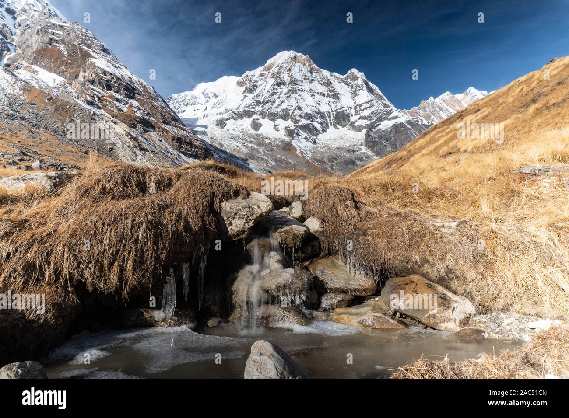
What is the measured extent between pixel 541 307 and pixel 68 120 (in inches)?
3032

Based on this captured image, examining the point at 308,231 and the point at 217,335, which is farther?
the point at 308,231

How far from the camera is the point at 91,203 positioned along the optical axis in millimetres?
6340

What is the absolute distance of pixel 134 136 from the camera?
194ft

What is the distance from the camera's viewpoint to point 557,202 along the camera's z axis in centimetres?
710

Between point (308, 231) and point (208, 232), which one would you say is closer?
point (208, 232)

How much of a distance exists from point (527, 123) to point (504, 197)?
13.3 m

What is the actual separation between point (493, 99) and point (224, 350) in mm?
36167

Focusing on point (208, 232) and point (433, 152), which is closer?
point (208, 232)

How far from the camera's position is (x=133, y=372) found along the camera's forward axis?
4590 millimetres

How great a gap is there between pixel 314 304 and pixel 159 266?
13.8ft

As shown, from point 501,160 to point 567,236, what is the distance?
5290mm

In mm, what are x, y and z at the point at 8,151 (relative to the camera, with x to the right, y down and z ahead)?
(-28058, -5843, 27438)

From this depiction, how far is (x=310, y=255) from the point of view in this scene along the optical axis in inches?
352

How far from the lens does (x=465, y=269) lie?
6676 millimetres

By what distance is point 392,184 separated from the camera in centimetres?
1137

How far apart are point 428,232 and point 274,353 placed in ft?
19.3

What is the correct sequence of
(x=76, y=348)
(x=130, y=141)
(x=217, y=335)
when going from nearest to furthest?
(x=76, y=348)
(x=217, y=335)
(x=130, y=141)

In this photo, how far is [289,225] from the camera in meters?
8.99

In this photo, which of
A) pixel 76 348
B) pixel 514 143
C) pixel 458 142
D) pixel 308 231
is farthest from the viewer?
pixel 458 142

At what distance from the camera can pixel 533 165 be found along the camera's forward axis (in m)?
8.98

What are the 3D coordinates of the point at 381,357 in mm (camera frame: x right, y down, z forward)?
(1785, 2757, 5000)

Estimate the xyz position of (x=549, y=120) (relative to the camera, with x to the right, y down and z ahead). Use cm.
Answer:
(1474, -490, 1503)
